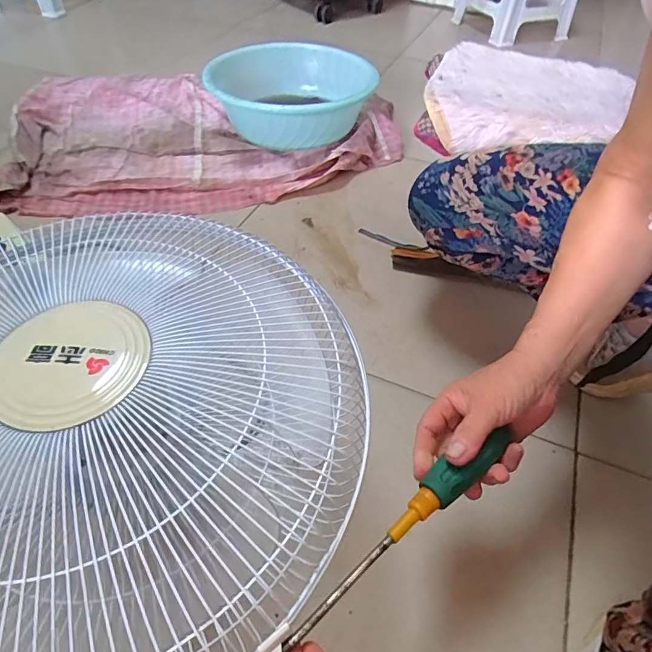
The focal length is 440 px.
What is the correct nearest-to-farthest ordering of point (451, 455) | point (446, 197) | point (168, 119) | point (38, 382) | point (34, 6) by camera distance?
1. point (38, 382)
2. point (451, 455)
3. point (446, 197)
4. point (168, 119)
5. point (34, 6)

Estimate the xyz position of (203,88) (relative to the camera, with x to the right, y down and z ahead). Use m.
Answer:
(-0.329, -0.637, 1.169)

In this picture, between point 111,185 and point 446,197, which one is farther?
point 111,185

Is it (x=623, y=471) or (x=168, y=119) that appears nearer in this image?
(x=623, y=471)

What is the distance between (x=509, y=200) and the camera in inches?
18.46

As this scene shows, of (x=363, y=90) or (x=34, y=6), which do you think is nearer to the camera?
(x=363, y=90)

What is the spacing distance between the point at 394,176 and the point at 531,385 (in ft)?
2.35

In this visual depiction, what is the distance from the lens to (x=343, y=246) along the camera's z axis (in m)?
0.78

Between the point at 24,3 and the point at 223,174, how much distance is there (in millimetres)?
1541

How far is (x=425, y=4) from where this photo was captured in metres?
1.76

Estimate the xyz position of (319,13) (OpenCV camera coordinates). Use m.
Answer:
(-0.026, -1.169, 1.628)

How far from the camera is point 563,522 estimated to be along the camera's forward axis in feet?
1.60

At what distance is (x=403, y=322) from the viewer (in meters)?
0.67

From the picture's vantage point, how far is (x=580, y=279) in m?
0.34

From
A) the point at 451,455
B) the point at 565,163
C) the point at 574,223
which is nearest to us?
the point at 451,455

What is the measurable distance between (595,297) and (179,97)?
1.16 m

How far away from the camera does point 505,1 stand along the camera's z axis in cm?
141.0

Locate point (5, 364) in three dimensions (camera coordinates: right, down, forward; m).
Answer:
(-0.213, 0.026, 0.290)

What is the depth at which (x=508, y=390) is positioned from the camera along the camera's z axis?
331mm

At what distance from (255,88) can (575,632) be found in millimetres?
1185

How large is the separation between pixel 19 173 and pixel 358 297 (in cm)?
72.5

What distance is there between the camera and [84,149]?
953 mm

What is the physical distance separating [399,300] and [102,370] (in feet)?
1.61
